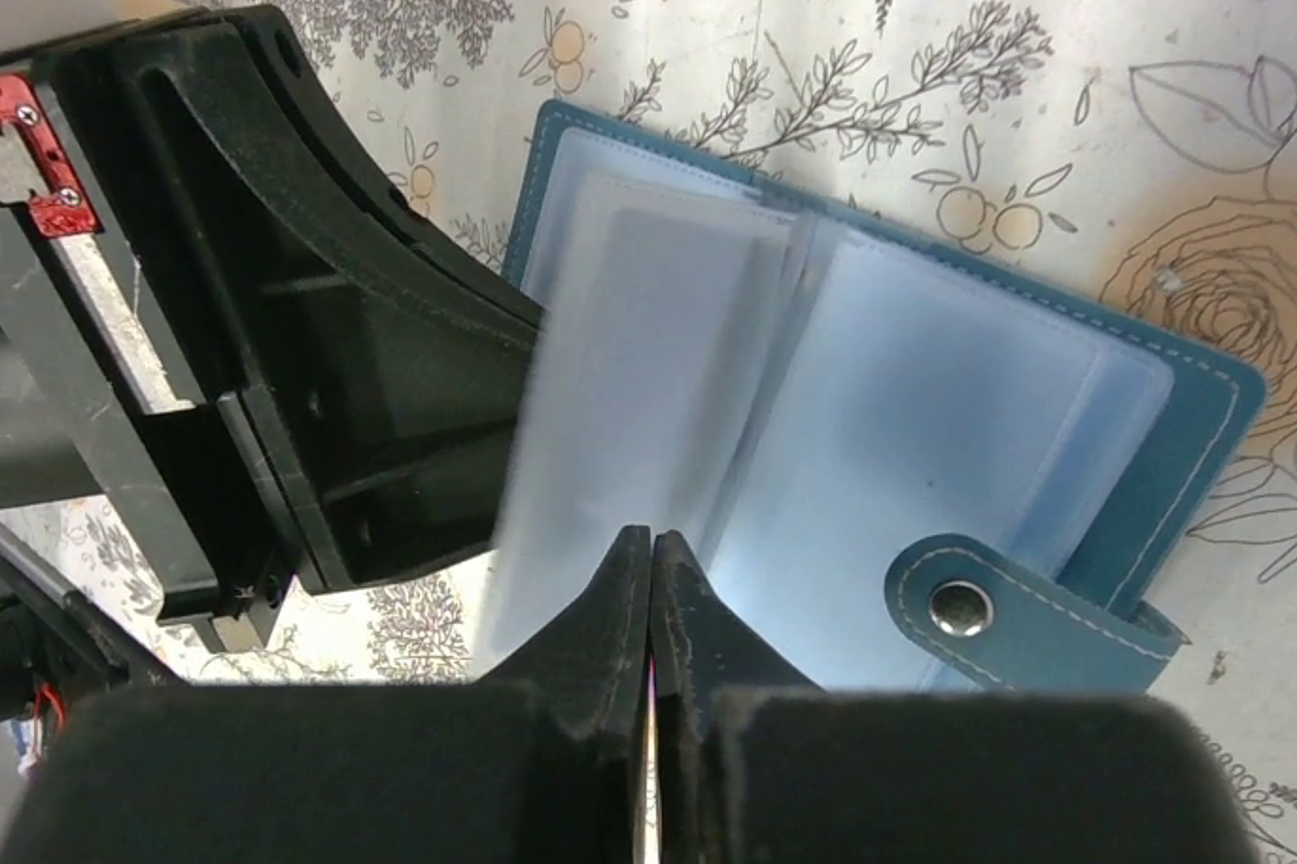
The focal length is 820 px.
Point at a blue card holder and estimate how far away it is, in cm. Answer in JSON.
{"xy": [902, 428], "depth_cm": 16.0}
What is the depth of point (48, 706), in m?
0.426
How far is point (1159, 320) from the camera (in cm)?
13.7
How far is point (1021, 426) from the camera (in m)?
0.148
